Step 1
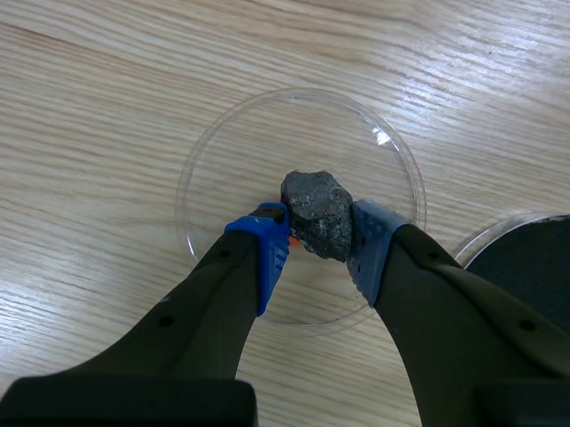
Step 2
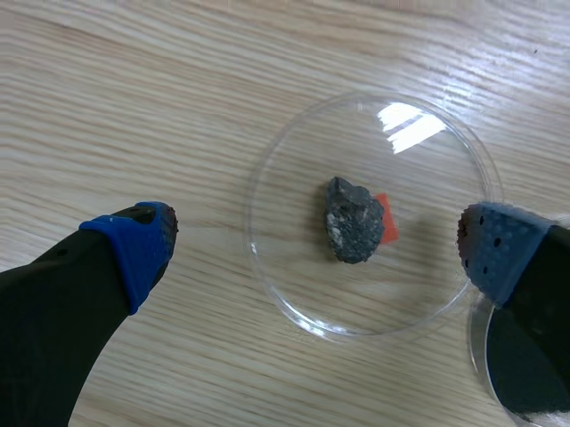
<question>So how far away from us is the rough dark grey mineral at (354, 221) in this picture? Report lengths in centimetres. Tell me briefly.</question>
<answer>11.9 cm from the camera.</answer>
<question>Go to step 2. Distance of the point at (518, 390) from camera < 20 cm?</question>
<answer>yes</answer>
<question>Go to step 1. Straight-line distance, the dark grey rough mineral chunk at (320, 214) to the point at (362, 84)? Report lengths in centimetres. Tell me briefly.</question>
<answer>My estimate is 5.5 cm.</answer>
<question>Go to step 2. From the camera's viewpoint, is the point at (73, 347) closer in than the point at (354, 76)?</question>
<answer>yes</answer>
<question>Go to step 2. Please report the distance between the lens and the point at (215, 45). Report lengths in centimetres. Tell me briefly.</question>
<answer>The camera is 13.8 cm from the point at (215, 45).</answer>
